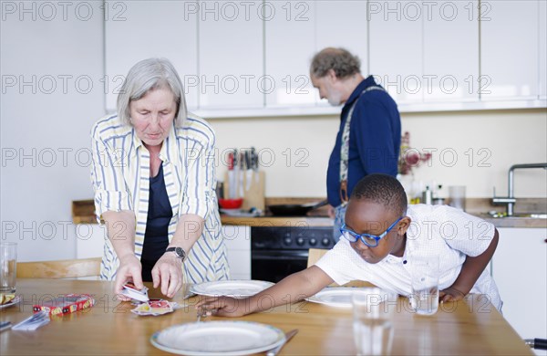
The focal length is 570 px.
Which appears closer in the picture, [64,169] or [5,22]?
[5,22]

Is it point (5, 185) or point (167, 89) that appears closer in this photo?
point (167, 89)

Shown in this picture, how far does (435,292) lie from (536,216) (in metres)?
1.79

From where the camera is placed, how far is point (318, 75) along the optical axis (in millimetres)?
2469

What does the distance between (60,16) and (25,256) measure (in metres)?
1.24

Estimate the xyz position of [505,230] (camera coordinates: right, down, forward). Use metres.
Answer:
(1.11, 0.25, 2.75)

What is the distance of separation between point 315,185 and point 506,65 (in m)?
1.25

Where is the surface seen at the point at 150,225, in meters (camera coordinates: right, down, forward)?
(-0.40, 0.15, 1.86)

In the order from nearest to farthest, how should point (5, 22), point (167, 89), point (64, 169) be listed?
point (167, 89), point (5, 22), point (64, 169)

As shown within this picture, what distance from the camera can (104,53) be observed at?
11.3 feet

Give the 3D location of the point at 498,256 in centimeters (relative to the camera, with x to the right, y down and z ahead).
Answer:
(107, 37, 275)

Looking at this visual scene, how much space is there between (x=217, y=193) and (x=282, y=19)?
1.08m

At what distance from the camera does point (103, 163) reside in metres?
1.75

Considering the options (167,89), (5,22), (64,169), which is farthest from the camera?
(64,169)

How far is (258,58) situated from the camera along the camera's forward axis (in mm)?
3254

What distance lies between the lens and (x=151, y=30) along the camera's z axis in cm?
337

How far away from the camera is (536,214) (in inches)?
124

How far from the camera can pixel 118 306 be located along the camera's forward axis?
1398mm

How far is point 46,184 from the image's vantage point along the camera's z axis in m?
2.85

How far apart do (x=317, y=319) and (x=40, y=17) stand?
2.24 meters

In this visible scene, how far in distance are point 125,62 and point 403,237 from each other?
2386 mm

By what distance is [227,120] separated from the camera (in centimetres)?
361

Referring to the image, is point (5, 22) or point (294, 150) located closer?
point (5, 22)
